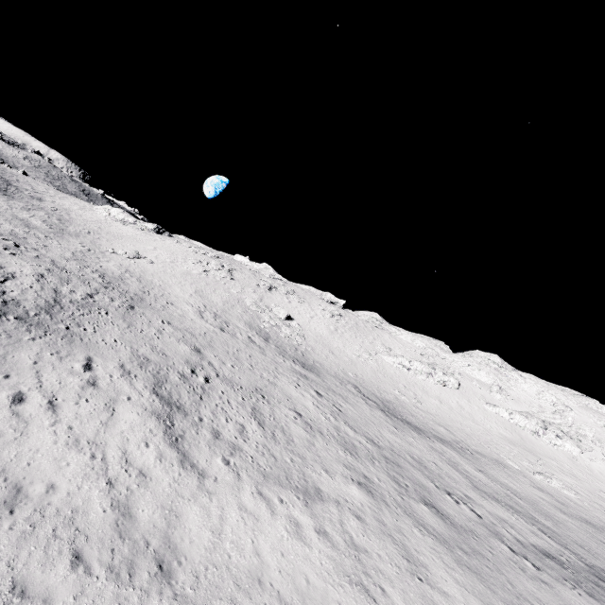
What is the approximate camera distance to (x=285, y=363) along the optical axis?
2922 centimetres

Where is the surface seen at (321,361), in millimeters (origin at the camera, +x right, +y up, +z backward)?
(2378, -7251, -37125)

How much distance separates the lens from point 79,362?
14.0 m

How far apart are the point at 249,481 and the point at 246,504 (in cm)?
112

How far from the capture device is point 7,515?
7223 mm

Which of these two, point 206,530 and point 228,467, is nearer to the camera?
point 206,530

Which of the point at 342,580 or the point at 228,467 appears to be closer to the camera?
the point at 342,580

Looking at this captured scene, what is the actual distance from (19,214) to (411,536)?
47.0 meters

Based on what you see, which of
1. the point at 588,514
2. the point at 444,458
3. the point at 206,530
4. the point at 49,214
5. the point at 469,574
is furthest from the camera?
the point at 49,214

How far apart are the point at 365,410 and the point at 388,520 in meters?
13.6

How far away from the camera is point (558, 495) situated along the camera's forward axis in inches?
1124

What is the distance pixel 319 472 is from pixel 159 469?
7.33 meters

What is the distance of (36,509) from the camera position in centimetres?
766

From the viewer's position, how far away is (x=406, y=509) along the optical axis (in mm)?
14359

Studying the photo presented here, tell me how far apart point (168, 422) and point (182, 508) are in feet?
13.9

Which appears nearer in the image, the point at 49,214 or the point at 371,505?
the point at 371,505

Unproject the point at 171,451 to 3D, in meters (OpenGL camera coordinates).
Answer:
(-5.04, -5.73, -11.65)

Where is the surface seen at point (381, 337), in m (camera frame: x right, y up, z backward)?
(14.60, -6.56, -55.94)

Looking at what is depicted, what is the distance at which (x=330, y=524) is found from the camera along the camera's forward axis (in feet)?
37.7

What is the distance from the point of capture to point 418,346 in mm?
60719

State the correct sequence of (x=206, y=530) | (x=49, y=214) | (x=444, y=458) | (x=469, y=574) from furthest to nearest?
1. (x=49, y=214)
2. (x=444, y=458)
3. (x=469, y=574)
4. (x=206, y=530)

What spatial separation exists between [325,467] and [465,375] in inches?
1879

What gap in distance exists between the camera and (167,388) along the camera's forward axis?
50.4ft
